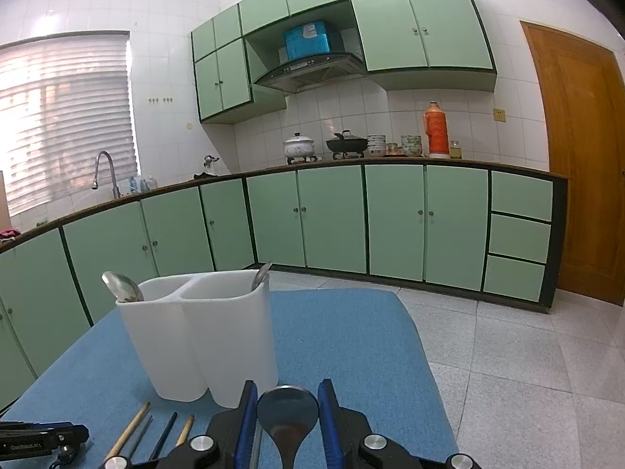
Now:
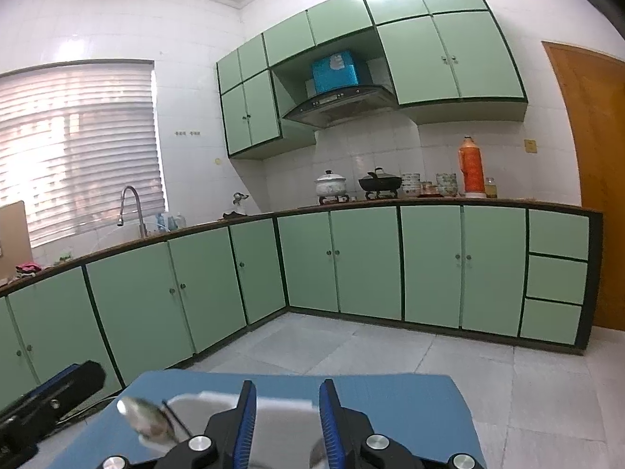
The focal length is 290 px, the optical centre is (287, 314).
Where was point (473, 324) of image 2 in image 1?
[436, 277]
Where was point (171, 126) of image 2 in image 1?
[144, 93]
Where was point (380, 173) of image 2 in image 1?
[347, 135]
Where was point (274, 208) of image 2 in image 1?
[243, 169]
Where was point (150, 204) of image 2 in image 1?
[123, 168]
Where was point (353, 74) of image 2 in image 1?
[325, 42]
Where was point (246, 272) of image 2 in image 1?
[216, 229]
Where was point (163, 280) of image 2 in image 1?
[136, 238]
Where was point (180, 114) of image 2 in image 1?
[153, 82]
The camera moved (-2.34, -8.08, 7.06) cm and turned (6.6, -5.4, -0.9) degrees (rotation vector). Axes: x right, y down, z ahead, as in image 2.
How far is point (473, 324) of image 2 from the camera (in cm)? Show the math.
Match in image 1: (436, 277)
Lens distortion: too large to triangulate
Estimated depth: about 137.8 cm
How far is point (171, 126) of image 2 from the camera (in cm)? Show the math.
Match in image 1: (144, 93)
Lens distortion: too large to triangulate
Estimated depth: about 180.4 cm
